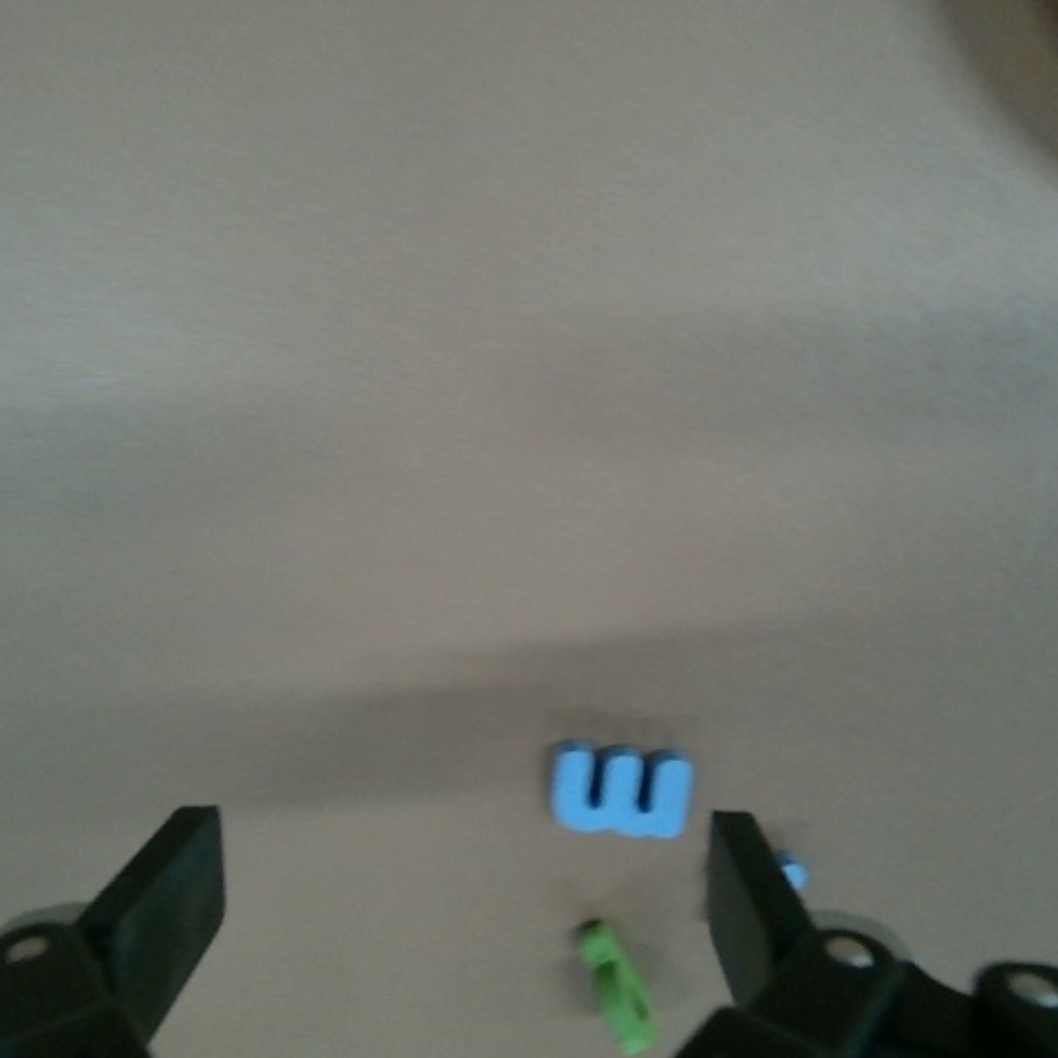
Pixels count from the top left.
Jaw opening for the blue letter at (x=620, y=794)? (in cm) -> 2.4 centimeters
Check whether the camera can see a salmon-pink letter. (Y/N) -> N
